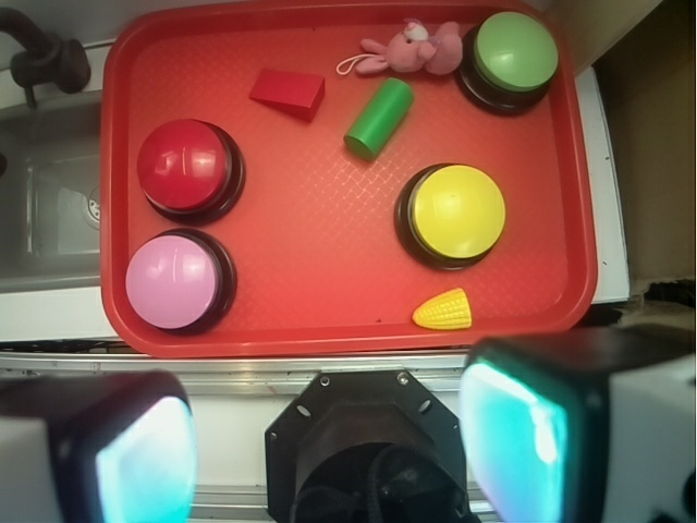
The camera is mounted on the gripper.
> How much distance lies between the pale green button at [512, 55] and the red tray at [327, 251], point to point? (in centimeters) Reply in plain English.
The segment joining the pale green button at [512, 55] and the red tray at [327, 251] has a length of 22.0 centimetres.
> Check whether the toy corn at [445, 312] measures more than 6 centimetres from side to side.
Nope
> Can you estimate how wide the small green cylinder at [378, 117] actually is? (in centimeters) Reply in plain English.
Side to side, the width of the small green cylinder at [378, 117] is about 3.0 centimetres.
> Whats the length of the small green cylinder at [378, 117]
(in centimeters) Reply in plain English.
From one end to the other, the small green cylinder at [378, 117] is roughly 6.9 centimetres.
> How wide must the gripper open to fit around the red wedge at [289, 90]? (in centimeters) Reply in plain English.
The estimated width of the red wedge at [289, 90] is 3.5 centimetres.
